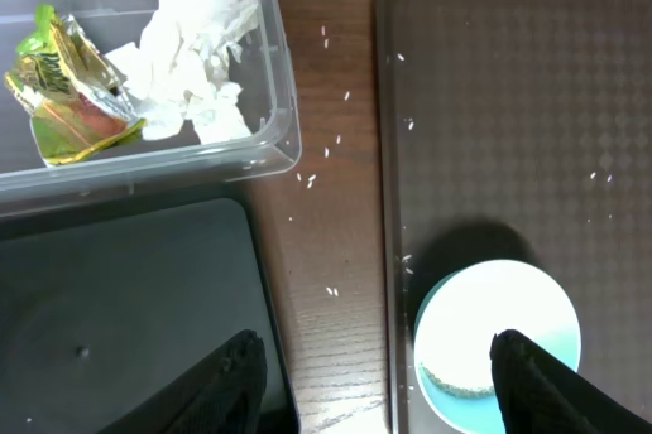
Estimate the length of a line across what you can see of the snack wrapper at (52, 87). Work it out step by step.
Physical size ≈ 5.4 cm
Opposite edges: (21, 103), (105, 61)
Size in the image = sqrt((105 - 21)^2 + (103 - 61)^2) = 94 px
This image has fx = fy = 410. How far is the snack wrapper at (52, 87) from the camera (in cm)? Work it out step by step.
Distance from the camera = focal length * physical size / size in the image = 410 * 5.4 / 94 = 23.6 cm
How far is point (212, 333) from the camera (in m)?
0.288
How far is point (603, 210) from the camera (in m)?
0.342
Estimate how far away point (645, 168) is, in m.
0.350
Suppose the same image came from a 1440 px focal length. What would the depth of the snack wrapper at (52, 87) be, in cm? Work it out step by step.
Distance from the camera = focal length * physical size / size in the image = 1440 * 5.4 / 94 = 82.7 cm
